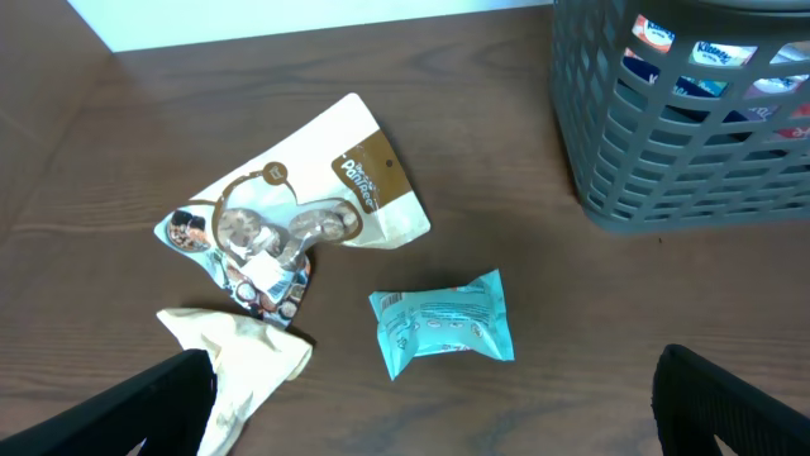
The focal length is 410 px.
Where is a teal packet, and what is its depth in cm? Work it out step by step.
Location: (446, 321)
Endpoints: (379, 338), (505, 315)
Span in the image = √((505 - 379)² + (338 - 315)²) = 128 px
Real span ≈ 11.0 cm
Depth = focal length × real span / span in the image = 410 × 11.0 / 128 = 35.2 cm
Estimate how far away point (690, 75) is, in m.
0.206
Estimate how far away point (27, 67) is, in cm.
56.4
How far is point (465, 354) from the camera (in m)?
0.370
